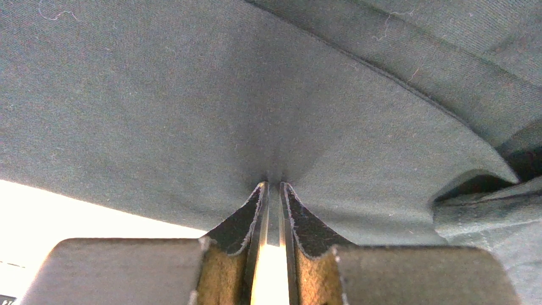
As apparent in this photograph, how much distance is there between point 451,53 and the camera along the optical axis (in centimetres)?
10.7

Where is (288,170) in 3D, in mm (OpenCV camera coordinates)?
(7, 7, 138)

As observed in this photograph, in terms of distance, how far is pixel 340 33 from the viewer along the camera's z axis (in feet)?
0.337

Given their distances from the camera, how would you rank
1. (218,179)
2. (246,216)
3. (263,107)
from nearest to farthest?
(246,216) < (263,107) < (218,179)

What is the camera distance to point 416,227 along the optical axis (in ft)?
0.537

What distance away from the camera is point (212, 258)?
36 millimetres

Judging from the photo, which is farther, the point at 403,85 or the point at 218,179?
the point at 218,179

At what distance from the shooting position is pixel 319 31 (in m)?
0.102

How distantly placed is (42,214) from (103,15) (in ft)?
0.432

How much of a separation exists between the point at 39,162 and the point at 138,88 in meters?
0.073

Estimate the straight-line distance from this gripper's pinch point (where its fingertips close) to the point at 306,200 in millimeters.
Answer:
19

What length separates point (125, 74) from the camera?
110mm

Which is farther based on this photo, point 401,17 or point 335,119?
point 335,119

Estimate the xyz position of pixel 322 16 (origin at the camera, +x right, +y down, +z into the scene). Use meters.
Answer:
(0.017, -0.050, 0.099)

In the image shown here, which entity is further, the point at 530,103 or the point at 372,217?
the point at 372,217

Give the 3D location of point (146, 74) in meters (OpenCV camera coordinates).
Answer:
(-0.052, -0.033, 0.110)

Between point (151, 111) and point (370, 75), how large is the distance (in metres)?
0.094

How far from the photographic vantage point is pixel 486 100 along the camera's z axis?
4.67 inches

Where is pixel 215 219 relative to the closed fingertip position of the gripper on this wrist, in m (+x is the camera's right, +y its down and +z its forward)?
(-0.034, 0.018, 0.010)

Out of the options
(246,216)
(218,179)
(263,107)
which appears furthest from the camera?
(218,179)

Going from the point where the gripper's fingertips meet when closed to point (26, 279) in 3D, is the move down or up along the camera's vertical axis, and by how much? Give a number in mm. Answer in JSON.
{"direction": "down", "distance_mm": 75}

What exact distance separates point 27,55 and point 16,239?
0.451 feet

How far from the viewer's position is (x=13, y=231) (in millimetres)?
171

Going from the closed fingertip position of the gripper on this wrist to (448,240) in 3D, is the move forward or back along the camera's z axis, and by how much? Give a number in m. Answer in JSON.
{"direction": "forward", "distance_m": 0.020}

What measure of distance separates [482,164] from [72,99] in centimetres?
19.3

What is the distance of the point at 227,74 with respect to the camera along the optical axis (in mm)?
110

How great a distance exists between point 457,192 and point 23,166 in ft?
0.745
